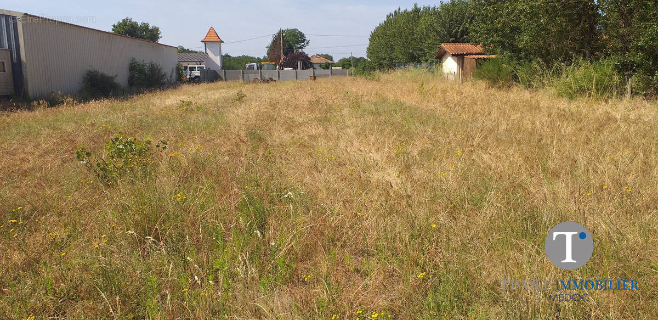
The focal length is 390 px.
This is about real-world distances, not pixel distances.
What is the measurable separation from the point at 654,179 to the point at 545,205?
1.22 m

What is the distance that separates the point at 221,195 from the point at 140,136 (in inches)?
137

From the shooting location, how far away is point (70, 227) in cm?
296

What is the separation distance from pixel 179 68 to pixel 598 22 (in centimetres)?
2793

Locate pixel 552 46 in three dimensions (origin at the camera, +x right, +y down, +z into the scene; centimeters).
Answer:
(705, -357, 1216)

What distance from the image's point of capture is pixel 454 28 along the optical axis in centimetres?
2967

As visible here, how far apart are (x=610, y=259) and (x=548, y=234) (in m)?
0.34

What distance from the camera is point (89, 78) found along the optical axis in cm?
1811

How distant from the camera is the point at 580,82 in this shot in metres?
8.69

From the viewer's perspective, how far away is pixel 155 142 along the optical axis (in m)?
5.64

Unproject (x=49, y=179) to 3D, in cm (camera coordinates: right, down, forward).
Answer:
(-294, 21, 407)

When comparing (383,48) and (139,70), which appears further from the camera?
(383,48)

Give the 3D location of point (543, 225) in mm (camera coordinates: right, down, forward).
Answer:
(1436, 437, 2590)

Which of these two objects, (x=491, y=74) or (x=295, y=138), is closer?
(x=295, y=138)

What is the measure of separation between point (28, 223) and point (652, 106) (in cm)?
934

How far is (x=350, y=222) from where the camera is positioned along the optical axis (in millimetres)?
2922

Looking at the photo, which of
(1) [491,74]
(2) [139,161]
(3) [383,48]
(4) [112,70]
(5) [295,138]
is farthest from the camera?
(3) [383,48]

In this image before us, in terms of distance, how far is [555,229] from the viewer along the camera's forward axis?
2457 mm

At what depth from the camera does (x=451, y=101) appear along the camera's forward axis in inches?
340

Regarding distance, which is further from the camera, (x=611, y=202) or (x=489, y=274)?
(x=611, y=202)

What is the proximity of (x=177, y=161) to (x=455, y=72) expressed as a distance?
2092 centimetres

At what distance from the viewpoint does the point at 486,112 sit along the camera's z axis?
7.11 m

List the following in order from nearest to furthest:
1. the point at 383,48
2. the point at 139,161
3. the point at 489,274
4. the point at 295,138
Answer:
the point at 489,274, the point at 139,161, the point at 295,138, the point at 383,48
